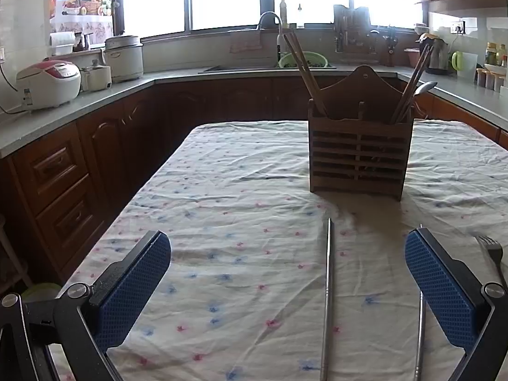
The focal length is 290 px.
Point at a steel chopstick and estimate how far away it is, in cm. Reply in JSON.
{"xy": [327, 303], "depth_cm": 23.3}
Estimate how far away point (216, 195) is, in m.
0.420
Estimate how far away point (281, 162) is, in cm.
52.7
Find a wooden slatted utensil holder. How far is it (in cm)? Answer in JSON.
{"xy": [358, 154], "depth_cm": 39.0}
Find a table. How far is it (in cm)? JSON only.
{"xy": [216, 169], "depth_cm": 50.6}
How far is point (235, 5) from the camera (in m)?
2.077
